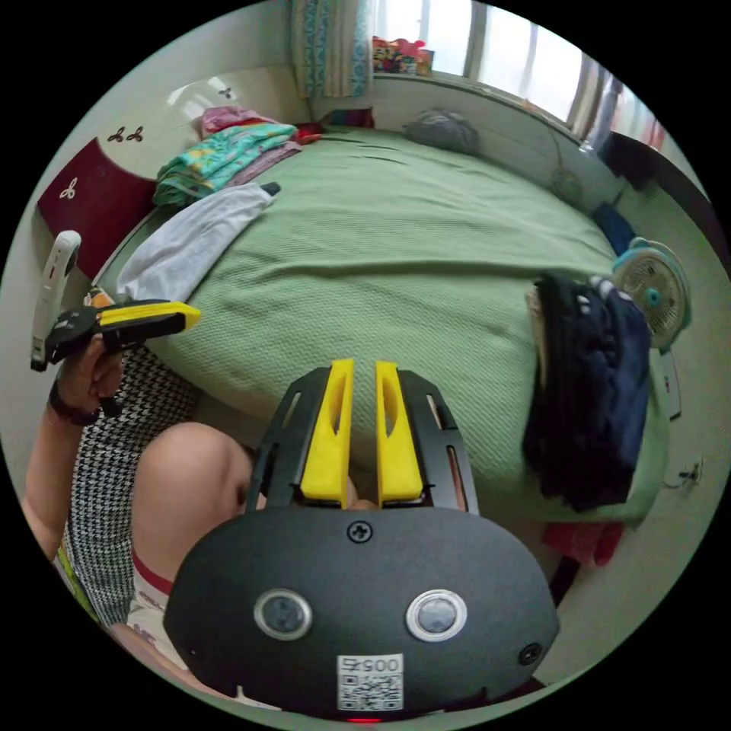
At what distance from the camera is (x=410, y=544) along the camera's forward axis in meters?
0.04

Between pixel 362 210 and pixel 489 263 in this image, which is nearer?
pixel 489 263

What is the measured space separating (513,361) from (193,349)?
528 millimetres

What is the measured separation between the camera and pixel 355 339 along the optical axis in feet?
0.93

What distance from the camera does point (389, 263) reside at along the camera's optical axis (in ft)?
1.07

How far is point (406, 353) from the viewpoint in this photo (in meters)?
0.28

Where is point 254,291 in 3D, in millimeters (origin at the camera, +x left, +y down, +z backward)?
(194, -132, -319)

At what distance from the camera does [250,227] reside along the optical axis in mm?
365

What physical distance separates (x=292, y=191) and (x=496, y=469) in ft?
2.43

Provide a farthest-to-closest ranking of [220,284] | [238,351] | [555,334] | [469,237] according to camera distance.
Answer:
1. [469,237]
2. [220,284]
3. [238,351]
4. [555,334]

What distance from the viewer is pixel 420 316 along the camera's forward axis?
11.99 inches

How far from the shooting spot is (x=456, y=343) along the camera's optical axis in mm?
288

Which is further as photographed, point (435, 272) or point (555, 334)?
point (435, 272)

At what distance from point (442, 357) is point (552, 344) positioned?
0.17 m

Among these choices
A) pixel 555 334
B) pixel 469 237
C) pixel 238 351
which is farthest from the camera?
pixel 469 237

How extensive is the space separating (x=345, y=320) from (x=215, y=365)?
0.22m

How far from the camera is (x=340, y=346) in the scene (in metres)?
0.28

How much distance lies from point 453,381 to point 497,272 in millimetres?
239

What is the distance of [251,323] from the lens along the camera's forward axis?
30.4 cm

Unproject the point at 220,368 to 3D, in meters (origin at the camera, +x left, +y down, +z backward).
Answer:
(0.235, -0.002, -0.289)

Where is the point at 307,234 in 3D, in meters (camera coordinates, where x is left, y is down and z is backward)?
(0.120, -0.261, -0.357)

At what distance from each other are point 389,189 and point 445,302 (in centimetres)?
38.4

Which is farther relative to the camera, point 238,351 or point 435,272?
point 435,272
